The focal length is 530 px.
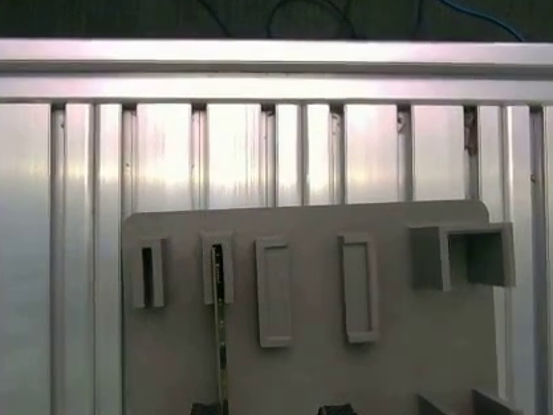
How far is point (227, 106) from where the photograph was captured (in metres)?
0.303

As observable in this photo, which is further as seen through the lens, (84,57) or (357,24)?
(357,24)

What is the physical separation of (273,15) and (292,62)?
0.919 meters

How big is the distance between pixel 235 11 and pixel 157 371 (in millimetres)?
1014

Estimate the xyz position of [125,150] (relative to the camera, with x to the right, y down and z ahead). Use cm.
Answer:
(-8.7, -3.3, 29.9)

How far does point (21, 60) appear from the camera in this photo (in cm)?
28.9

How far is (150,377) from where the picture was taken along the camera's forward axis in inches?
11.07

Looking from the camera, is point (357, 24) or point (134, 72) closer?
point (134, 72)

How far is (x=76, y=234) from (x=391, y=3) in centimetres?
108.3

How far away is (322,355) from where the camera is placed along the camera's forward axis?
11.45 inches

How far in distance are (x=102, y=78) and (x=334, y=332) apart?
7.64 inches

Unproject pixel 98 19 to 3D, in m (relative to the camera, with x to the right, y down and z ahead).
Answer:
(-0.383, -0.406, 1.117)

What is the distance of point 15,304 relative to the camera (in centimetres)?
28.2

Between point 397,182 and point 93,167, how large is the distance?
0.573 ft

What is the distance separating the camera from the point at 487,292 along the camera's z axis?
0.306m

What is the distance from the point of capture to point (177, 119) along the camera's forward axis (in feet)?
0.983

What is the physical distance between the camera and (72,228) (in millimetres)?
289

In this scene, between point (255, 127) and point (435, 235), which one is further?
point (255, 127)

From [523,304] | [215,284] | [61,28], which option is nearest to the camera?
[215,284]

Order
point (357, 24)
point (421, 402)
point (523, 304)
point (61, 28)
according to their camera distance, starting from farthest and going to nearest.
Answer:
point (357, 24), point (61, 28), point (523, 304), point (421, 402)

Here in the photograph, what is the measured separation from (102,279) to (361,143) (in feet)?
0.548

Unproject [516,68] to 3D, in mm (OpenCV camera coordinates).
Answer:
(142, -82, 323)

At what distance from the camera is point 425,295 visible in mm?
301
